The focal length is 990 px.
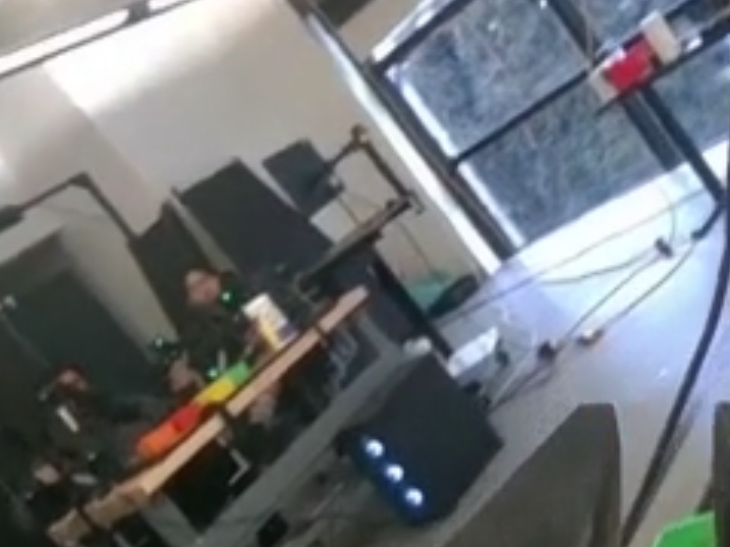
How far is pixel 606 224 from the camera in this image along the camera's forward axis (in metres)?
5.332

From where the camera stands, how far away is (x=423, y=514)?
386.5 centimetres

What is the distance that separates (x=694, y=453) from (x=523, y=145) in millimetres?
2860

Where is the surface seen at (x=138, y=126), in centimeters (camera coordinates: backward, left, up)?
(-509.1, 104.5, 70.4)

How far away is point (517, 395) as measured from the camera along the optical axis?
4.415 meters

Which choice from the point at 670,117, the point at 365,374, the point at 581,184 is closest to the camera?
the point at 365,374

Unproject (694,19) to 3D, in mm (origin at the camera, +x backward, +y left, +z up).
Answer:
(-4335, -1498, 1168)

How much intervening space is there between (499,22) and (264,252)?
179.1 cm

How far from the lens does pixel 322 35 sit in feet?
18.636

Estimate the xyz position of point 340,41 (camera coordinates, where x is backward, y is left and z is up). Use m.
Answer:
(-5.669, 0.114, 1.292)

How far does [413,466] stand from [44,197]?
2.178 m

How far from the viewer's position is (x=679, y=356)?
11.471ft

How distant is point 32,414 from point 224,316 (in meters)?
0.754

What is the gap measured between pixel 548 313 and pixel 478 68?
4.489 ft

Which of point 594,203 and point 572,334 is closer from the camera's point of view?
point 572,334

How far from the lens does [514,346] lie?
16.281 feet

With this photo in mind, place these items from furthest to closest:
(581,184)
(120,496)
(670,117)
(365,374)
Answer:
1. (581,184)
2. (670,117)
3. (365,374)
4. (120,496)

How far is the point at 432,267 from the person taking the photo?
18.338ft

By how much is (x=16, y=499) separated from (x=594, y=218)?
305.3 centimetres

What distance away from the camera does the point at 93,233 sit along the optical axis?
4805 millimetres

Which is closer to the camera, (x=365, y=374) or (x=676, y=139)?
(x=365, y=374)

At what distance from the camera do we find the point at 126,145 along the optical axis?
5027 millimetres

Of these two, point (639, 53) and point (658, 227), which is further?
point (658, 227)
